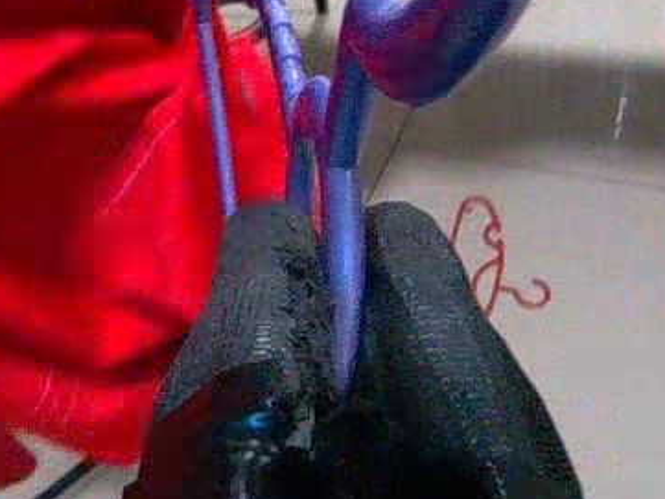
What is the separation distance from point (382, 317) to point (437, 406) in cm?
1.1

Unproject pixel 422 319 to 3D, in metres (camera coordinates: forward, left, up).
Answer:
(0.069, -0.008, -0.006)

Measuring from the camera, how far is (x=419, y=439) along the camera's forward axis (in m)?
0.063

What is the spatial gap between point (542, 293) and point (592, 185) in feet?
0.632

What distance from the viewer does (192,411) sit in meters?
0.062

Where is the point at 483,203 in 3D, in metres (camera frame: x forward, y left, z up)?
(1.067, -0.211, 0.067)

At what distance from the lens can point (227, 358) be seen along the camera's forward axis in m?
0.064

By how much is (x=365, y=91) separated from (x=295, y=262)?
1.8cm

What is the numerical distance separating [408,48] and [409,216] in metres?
0.030

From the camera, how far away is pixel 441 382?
64 millimetres

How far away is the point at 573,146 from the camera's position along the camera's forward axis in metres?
1.100

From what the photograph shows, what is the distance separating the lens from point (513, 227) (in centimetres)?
103.4

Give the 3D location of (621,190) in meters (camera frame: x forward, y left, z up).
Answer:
(1.037, -0.390, 0.082)

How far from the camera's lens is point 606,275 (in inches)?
38.12

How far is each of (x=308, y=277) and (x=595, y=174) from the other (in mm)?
1060

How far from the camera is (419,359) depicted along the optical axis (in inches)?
2.60

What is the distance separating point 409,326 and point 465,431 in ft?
0.036

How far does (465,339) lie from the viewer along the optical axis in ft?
0.224
